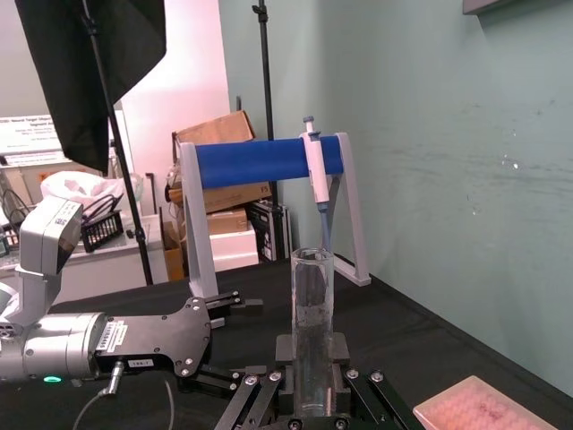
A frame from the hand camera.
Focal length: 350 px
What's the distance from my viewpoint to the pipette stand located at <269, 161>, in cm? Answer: 58.7
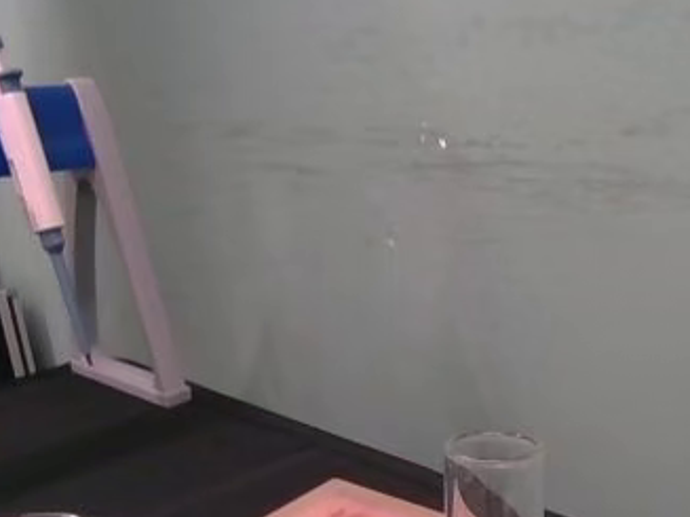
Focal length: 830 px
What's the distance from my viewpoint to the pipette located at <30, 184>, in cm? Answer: 66.8
